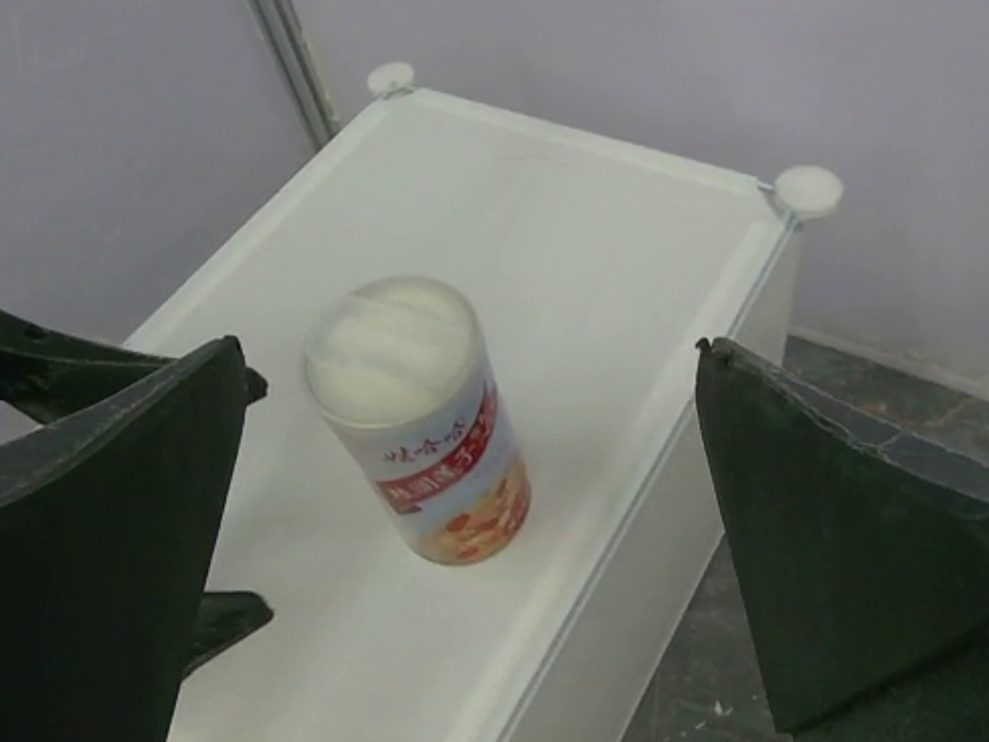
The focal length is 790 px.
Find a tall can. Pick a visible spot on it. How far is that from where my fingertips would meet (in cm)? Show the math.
Where the fingertips would meet: at (467, 362), depth ~ 14.9 cm
Tall can: at (403, 387), depth ~ 26.3 cm
Forward = object depth - fingertip depth = 26.3 - 14.9 = 11.4 cm
Right of the fingertips ~ -2.3 cm
Down from the fingertips ~ 2.1 cm
Distance = sqrt(forward**2 + right**2 + down**2) = sqrt(11.4**2 + (-2.3)**2 + 2.1**2) = 11.8 cm
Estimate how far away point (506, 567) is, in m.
0.34
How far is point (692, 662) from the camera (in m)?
0.58
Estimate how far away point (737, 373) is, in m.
0.13
